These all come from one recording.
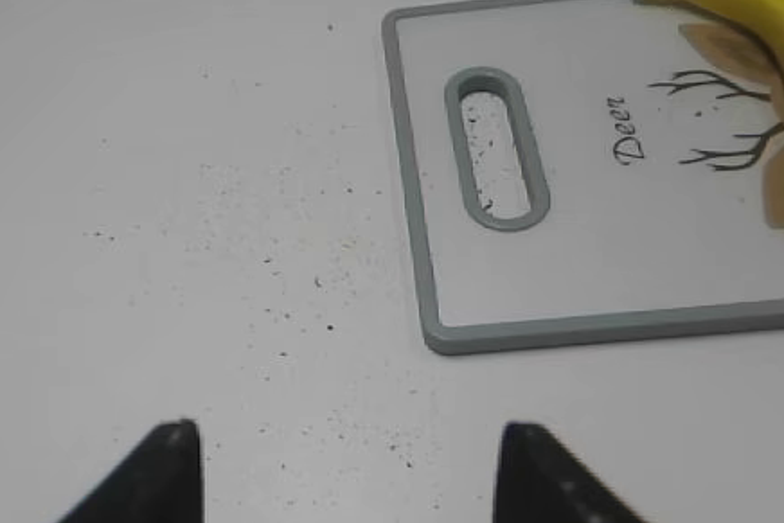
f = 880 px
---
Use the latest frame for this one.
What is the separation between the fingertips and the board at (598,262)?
11.6 inches
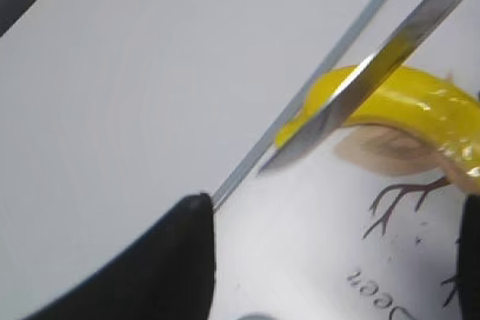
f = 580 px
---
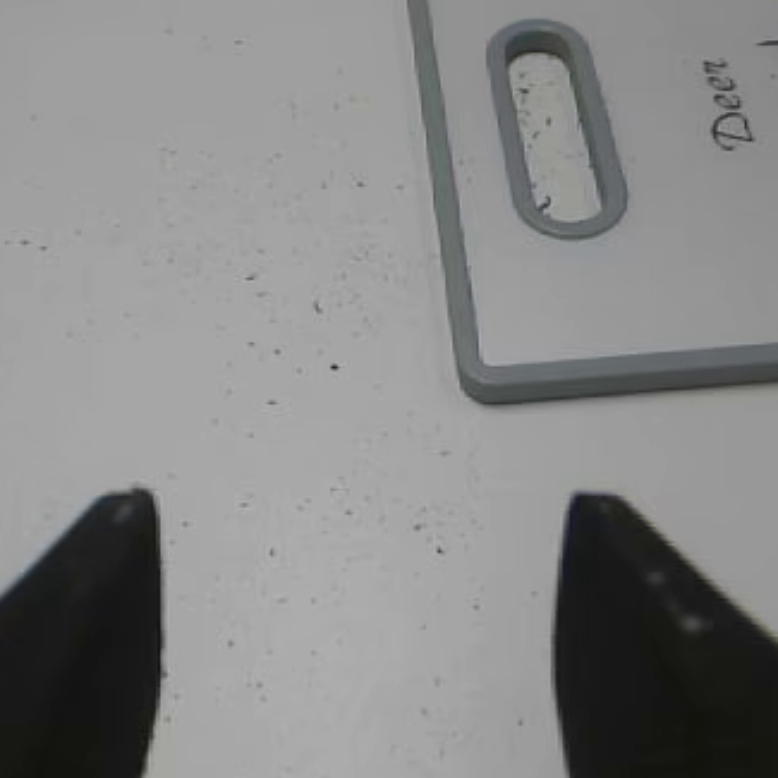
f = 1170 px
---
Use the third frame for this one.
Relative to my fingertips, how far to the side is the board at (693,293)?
4.4 inches to the right
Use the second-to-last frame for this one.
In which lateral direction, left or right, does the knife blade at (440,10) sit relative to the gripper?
Right
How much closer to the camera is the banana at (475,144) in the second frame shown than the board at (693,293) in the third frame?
3.5 inches
